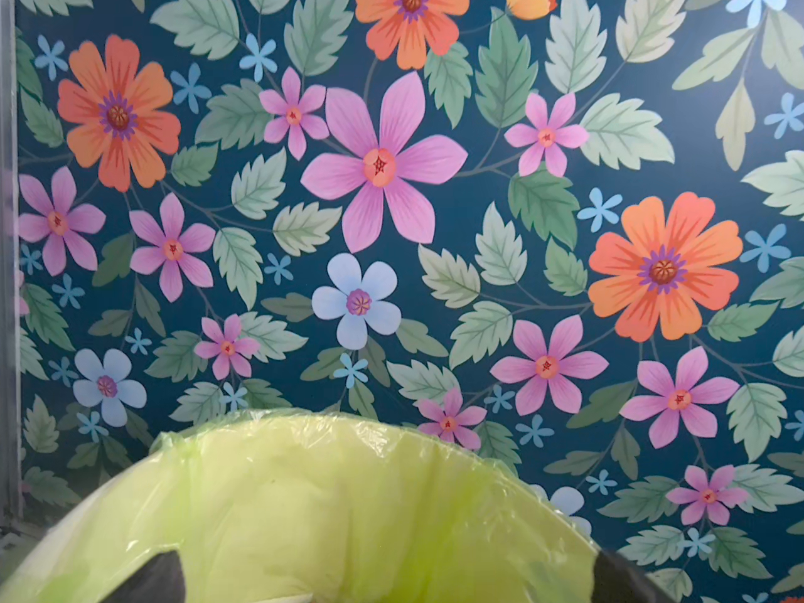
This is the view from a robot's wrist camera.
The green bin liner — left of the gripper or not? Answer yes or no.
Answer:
yes
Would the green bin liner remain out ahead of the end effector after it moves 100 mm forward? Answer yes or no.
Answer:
yes
